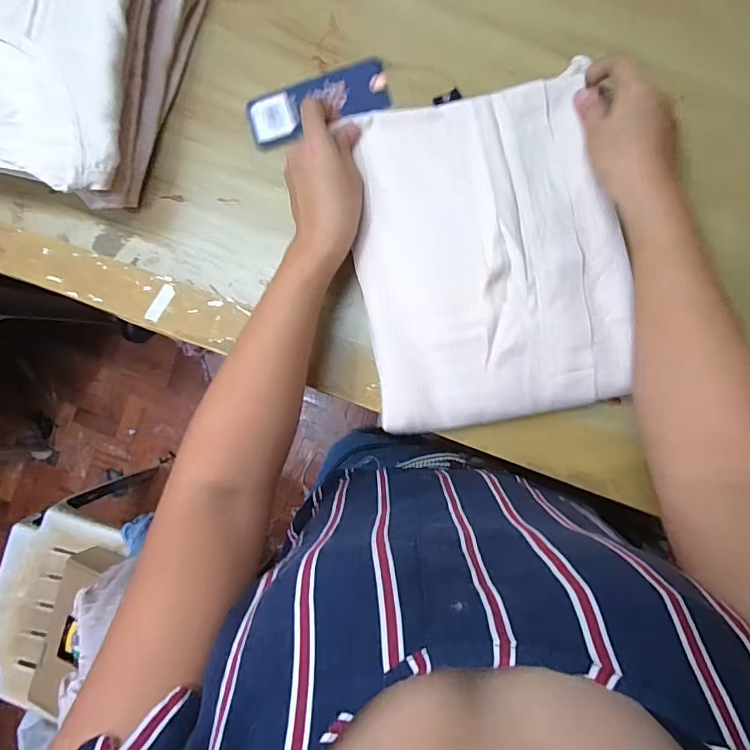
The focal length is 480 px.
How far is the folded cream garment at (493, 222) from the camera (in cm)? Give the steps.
Edges: (463, 98), (522, 416)
Actual span ≈ 24.6 cm
Span in pixels = sqrt((522 - 463)^2 + (416 - 98)^2) = 323 px
Depth = focal length * actual span / span in pixels = 480 * 24.6 / 323 = 36.6 cm
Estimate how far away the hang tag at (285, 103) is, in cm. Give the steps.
Edges: (250, 127), (386, 81)
Actual span ≈ 12.3 cm
Span in pixels = sqrt((386 - 250)^2 + (127 - 81)^2) = 144 px
Depth = focal length * actual span / span in pixels = 480 * 12.3 / 144 = 41.0 cm
